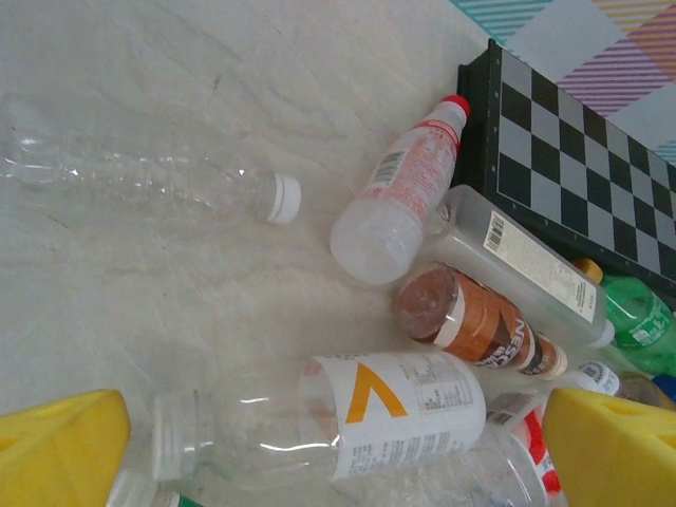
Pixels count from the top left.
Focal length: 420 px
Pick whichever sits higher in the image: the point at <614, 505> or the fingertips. The fingertips are higher in the image.
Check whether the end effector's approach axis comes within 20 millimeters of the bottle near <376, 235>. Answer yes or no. No
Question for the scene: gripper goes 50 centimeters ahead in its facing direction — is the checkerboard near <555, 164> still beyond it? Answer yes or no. No
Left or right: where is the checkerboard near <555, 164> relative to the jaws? That's right.
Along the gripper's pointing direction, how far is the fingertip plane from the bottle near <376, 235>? About 16.3 centimeters along the axis.
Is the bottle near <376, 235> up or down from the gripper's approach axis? It's down in the gripper's frame.
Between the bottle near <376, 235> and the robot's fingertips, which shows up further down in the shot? The robot's fingertips are further down in the shot.
